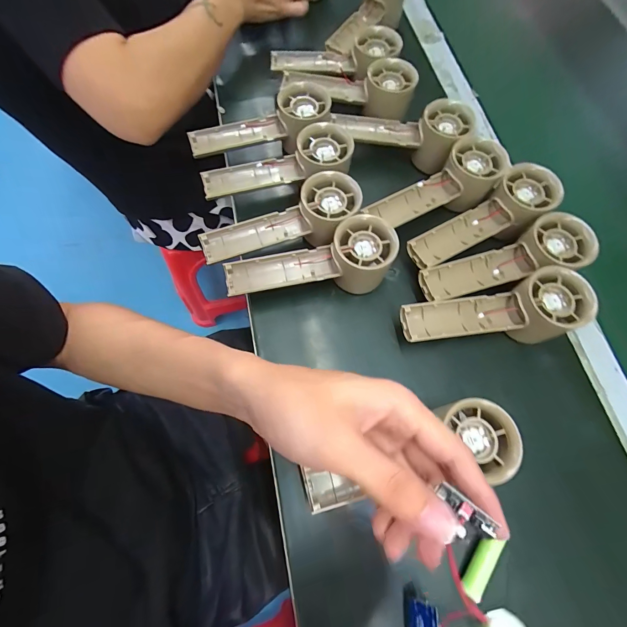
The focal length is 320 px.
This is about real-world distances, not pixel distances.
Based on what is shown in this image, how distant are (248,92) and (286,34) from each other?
0.408ft

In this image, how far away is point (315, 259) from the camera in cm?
30.6

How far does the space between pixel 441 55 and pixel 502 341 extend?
1.417ft

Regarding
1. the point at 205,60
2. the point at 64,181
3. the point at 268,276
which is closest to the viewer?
the point at 268,276

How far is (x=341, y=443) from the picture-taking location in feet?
0.491

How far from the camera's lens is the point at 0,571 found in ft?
0.671

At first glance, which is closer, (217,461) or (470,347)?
(470,347)

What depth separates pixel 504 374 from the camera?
327mm

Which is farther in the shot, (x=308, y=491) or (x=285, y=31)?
(x=285, y=31)

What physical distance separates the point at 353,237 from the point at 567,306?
19.6cm

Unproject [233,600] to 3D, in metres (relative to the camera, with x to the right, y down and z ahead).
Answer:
(-0.098, 0.352, 0.397)

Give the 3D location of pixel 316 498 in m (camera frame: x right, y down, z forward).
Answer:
(0.002, 0.137, 0.240)

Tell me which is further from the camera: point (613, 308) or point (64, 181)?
point (64, 181)

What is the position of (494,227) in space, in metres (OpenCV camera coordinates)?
(0.187, -0.089, 0.334)

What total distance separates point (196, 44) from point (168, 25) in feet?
0.096

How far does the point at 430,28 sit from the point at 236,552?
76.5 cm

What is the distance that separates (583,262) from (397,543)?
0.287m

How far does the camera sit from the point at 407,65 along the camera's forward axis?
37.5cm

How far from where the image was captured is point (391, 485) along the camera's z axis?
14.3 cm

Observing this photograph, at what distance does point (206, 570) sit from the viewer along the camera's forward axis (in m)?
0.375

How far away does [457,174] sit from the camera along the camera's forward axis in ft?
1.099

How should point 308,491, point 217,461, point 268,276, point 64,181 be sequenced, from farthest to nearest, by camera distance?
point 64,181 → point 217,461 → point 268,276 → point 308,491

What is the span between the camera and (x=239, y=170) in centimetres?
34.4
